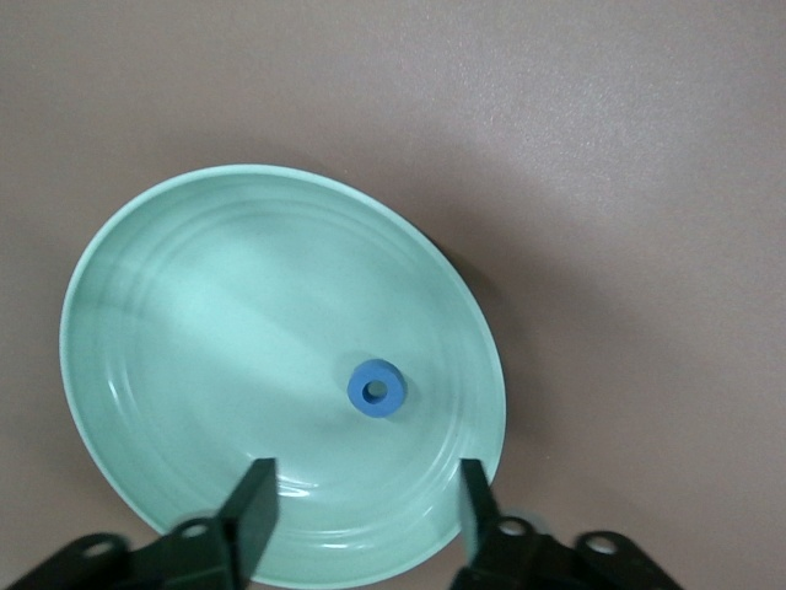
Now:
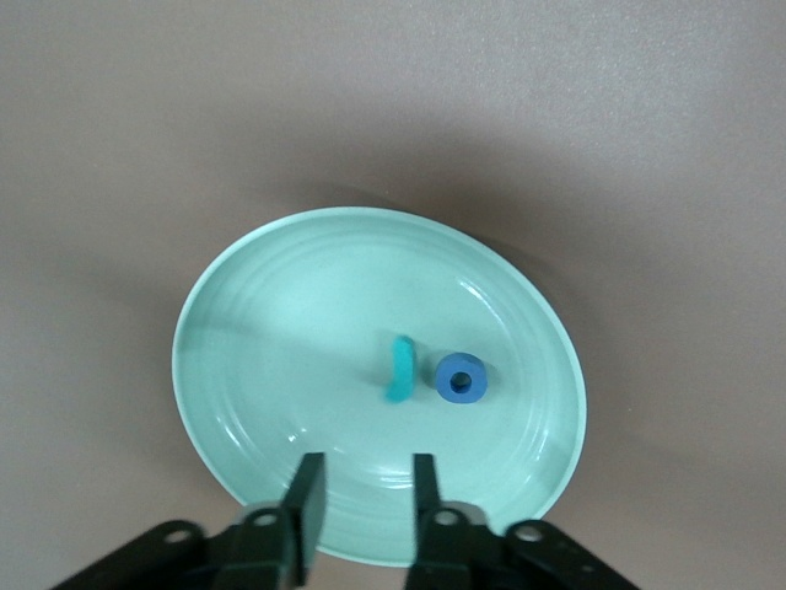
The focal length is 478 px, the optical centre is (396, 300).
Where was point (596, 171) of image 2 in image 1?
[561, 199]
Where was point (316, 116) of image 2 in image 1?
[289, 73]
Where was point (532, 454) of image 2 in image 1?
[438, 484]
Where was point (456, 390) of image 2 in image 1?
[368, 400]
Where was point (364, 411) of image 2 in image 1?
[271, 402]
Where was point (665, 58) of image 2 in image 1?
[649, 100]
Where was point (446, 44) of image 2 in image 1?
[438, 32]
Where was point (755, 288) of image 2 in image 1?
[693, 355]
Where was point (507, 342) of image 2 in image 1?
[437, 358]
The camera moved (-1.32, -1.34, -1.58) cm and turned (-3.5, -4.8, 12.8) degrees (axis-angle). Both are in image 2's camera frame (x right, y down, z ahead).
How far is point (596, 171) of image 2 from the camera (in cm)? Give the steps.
In image 1: (561, 199)
Lens distortion: small
Corrected for the turn = (561, 199) rotated by (3.5, 4.8, -12.8) degrees = (579, 124)
Parallax in y = 124 - 171 = -47 px
Pixels from centre = 124 - 300 = -176 px
Depth = (focal length * move down - pixels from centre * move ahead) / parallax = (478 * (-1.34) - (-176) * (-1.58)) / (-47) = (-640.52 - 278.08) / (-47) = -918.6 / (-47) = 19.5 cm
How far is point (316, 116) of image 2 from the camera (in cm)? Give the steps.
In image 1: (289, 73)
Lens distortion: small
Corrected for the turn = (289, 73) rotated by (3.5, 4.8, -12.8) degrees = (277, 67)
Parallax in y = 67 - 116 = -49 px
Pixels from centre = 67 - 300 = -233 px
Depth = (focal length * move down - pixels from centre * move ahead) / parallax = (478 * (-1.34) - (-233) * (-1.58)) / (-49) = (-640.52 - 368.14) / (-49) = -1008.66 / (-49) = 20.6 cm
